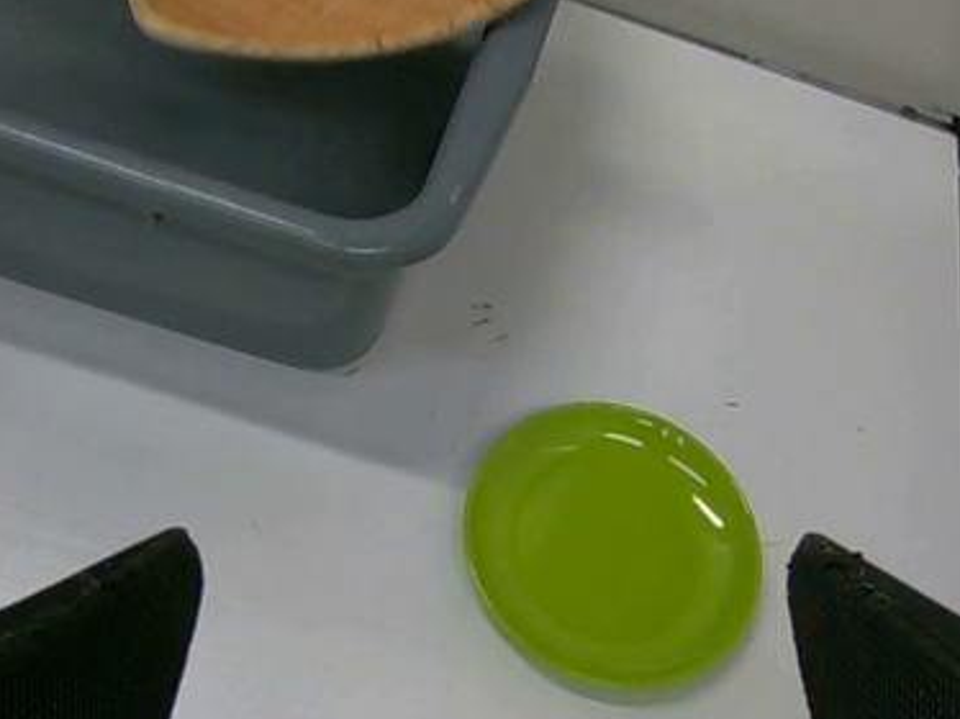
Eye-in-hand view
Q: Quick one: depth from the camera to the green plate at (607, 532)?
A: 49.5 cm
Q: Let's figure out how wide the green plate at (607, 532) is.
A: 14.9 cm
